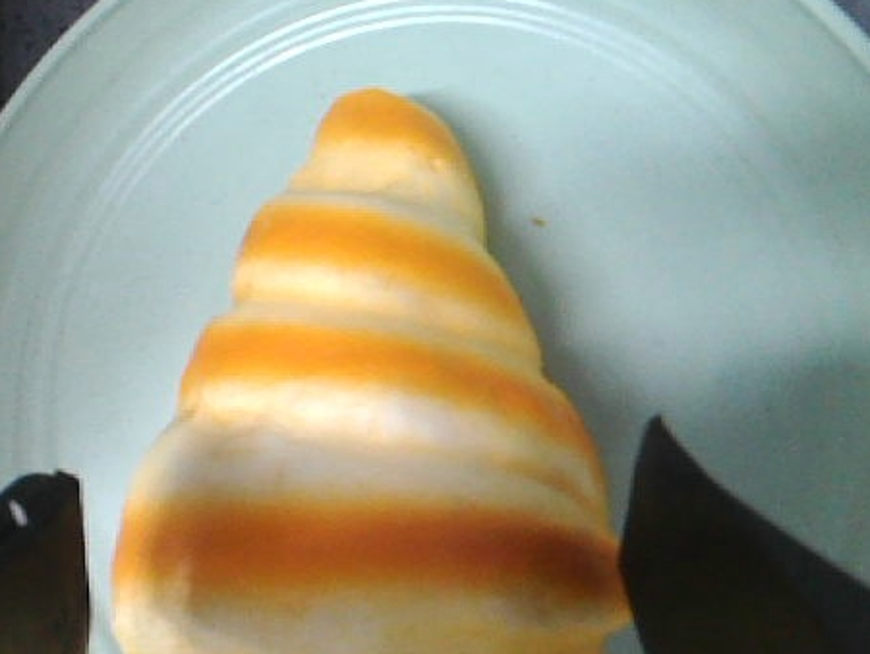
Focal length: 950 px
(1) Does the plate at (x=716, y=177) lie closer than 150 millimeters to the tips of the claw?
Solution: yes
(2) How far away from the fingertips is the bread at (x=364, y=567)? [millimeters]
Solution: The gap is 11 millimeters.
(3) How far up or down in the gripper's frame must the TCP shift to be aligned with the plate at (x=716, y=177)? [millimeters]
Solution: Move 27 millimeters up.
